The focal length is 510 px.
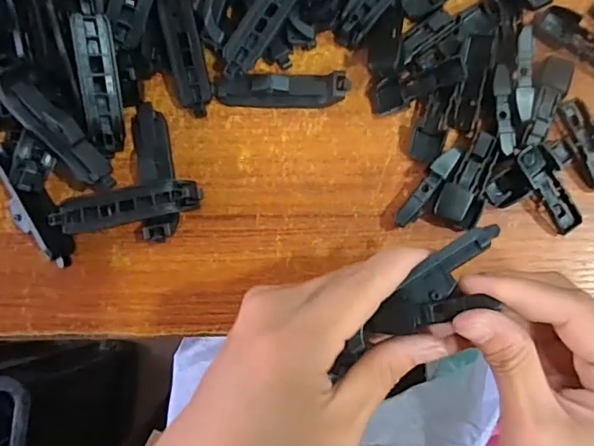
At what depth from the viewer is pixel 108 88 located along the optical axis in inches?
10.66

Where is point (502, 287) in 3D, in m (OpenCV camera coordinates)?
(0.077, 0.024, 0.183)

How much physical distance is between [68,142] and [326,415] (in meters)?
0.18

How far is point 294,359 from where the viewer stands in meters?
0.17

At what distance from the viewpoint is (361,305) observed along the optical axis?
18.1 cm

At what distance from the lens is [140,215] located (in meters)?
0.27

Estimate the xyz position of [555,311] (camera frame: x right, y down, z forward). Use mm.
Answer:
(93, 32, 176)

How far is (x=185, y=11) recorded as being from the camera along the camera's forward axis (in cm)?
27.1

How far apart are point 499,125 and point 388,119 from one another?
59mm

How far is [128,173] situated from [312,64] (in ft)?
0.39

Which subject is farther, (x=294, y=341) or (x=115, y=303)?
(x=115, y=303)

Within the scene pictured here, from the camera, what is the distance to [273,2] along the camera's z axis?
26.4 cm

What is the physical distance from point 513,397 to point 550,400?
1.3cm

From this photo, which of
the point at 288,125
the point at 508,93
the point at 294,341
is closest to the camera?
the point at 294,341

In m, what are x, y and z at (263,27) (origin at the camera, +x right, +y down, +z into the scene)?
(-0.017, -0.102, 0.265)

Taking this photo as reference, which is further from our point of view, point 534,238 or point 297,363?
point 534,238

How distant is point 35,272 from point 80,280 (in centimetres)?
2.6

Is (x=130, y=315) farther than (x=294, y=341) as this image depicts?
Yes

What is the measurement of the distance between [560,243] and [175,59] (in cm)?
23.0

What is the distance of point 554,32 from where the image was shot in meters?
0.27

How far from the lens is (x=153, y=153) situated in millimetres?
273

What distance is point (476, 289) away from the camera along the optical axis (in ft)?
0.61

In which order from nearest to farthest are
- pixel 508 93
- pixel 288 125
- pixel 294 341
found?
1. pixel 294 341
2. pixel 508 93
3. pixel 288 125
